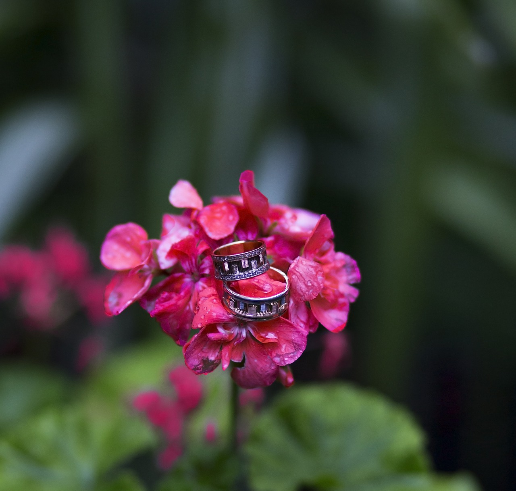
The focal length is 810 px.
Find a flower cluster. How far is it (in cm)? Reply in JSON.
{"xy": [204, 292], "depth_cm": 25.8}
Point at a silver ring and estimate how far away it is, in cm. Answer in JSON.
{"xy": [258, 304], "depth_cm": 25.1}
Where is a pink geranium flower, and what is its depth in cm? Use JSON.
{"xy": [242, 344], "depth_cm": 25.8}
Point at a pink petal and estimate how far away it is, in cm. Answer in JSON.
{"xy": [171, 306], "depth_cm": 25.9}
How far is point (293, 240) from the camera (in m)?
0.277
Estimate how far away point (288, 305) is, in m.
0.261
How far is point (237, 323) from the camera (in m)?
0.258
